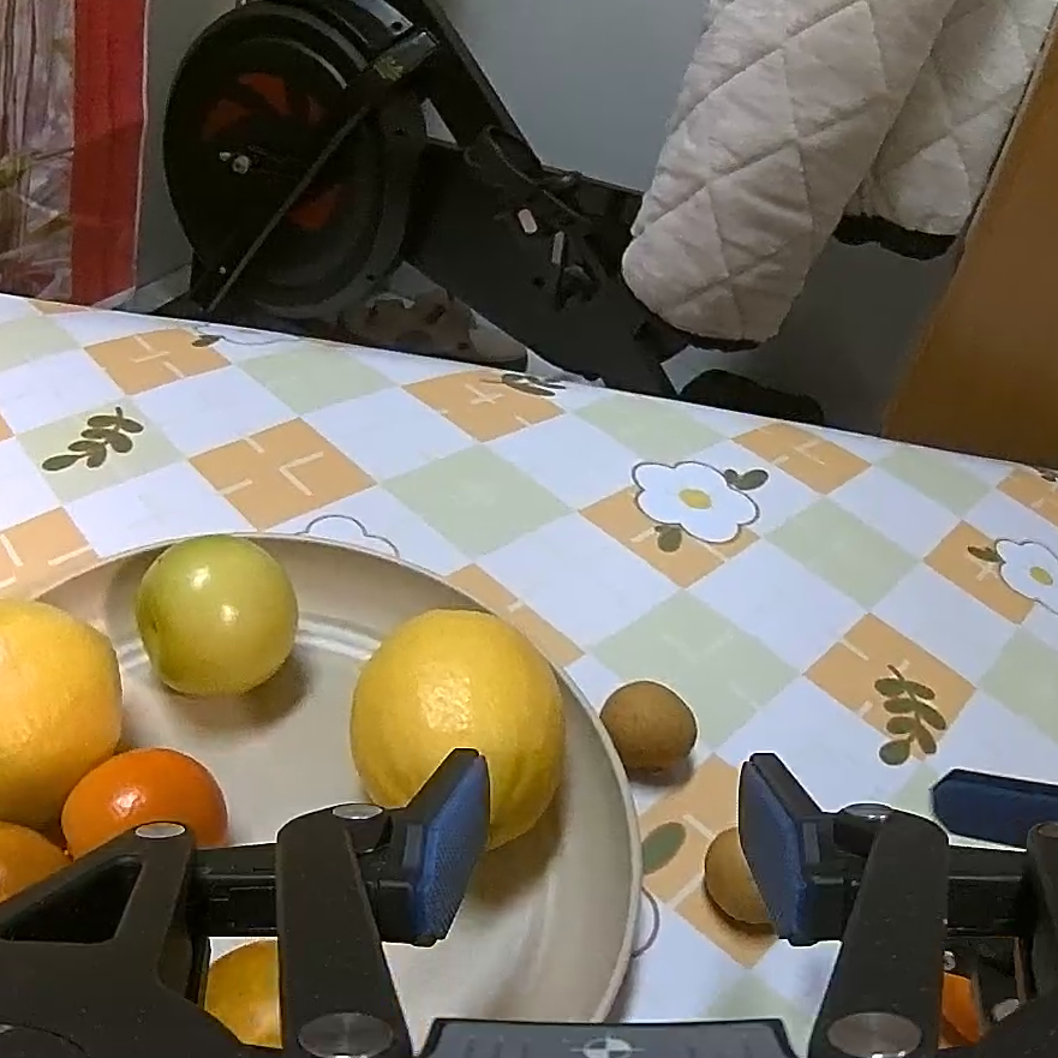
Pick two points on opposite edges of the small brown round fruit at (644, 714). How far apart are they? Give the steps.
Physical span ≈ 2.8 cm
Opposite edges: (629, 684), (673, 767)
Apparent span = √((673 - 629)² + (767 - 684)²) = 94 px
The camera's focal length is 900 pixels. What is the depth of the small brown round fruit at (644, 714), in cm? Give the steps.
Depth = focal length · physical span / apparent span = 900 · 2.8 / 94 = 26.8 cm
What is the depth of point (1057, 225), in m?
0.525
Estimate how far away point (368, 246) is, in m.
1.099
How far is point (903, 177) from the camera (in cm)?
69.4
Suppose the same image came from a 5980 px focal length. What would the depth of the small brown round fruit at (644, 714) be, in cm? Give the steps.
Depth = focal length · physical span / apparent span = 5980 · 2.8 / 94 = 178.1 cm
